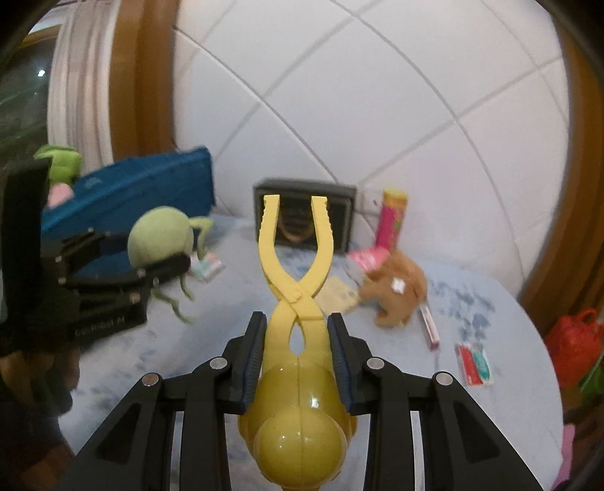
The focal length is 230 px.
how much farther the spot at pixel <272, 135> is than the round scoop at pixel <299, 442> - 62.7 centimeters.
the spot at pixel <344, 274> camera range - 59.7 centimeters.
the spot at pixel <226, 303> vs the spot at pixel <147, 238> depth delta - 35.0 centimeters.
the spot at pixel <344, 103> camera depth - 55.6 centimeters.
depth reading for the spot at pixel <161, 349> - 37.7 centimeters.
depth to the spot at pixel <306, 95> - 58.1 centimeters.
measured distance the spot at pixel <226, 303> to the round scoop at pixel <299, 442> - 46.7 centimeters.
